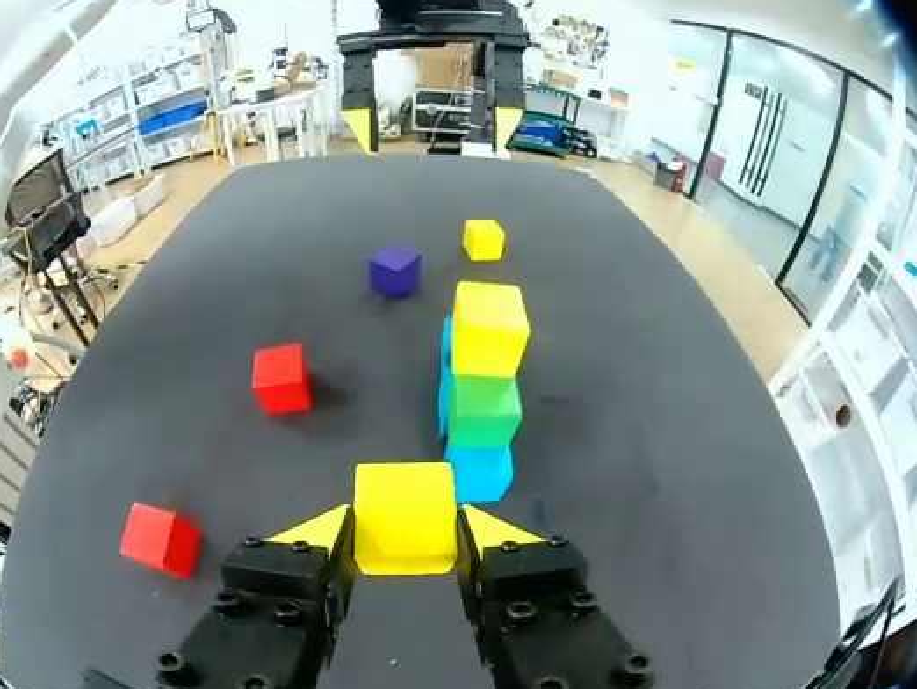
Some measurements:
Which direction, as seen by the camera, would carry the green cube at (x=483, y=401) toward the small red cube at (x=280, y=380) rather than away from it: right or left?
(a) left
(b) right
a
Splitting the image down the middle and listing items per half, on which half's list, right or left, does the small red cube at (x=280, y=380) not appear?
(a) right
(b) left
a
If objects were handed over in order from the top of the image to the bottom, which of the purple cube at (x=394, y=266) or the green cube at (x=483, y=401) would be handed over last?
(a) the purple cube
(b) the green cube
b
